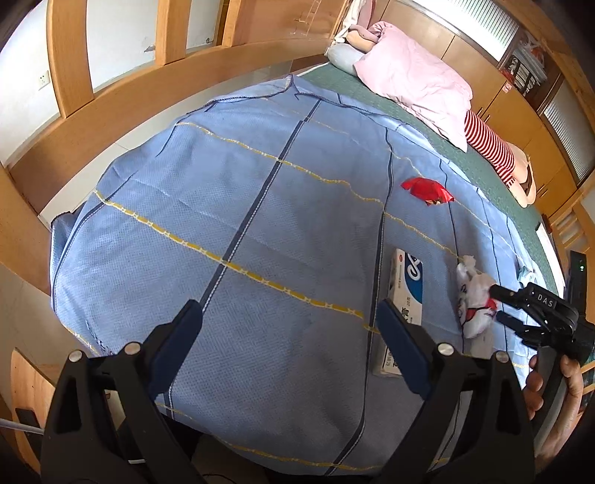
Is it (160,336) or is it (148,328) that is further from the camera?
(148,328)

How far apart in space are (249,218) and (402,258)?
16.8 cm

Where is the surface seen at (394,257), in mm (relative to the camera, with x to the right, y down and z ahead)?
(118, 19, 236)

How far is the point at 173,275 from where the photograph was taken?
178 millimetres

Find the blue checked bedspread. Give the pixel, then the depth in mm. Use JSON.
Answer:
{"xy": [238, 209], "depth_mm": 230}

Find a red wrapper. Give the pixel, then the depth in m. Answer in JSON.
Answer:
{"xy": [428, 191], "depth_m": 0.311}

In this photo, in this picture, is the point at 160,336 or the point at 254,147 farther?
the point at 254,147

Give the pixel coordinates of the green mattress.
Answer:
(480, 168)

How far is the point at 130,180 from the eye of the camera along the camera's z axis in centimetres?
21.3

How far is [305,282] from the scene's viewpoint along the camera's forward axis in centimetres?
20.9

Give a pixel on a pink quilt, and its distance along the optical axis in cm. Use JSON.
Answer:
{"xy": [413, 78], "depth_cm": 54.4}

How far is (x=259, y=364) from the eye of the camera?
0.162 metres

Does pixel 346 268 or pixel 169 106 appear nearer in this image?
pixel 346 268

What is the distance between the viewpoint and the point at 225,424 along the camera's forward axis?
12.9 cm

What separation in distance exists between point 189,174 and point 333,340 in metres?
0.228

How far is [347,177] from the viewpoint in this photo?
30.0 centimetres

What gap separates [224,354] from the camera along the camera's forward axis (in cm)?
15.9

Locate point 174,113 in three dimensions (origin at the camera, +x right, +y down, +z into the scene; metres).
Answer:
(-0.171, -0.190, 0.275)

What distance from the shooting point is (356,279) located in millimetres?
224

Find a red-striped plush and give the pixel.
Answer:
[491, 149]

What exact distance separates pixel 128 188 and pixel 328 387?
0.936ft

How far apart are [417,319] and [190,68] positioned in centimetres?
42.0
